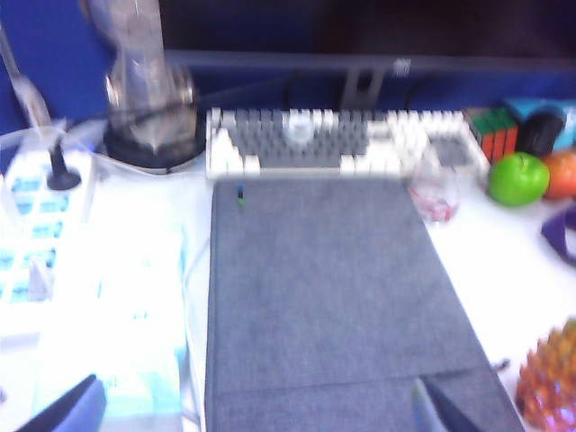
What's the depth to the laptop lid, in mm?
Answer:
I can't find the laptop lid in this picture.
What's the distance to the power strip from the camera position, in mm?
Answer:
458 millimetres.
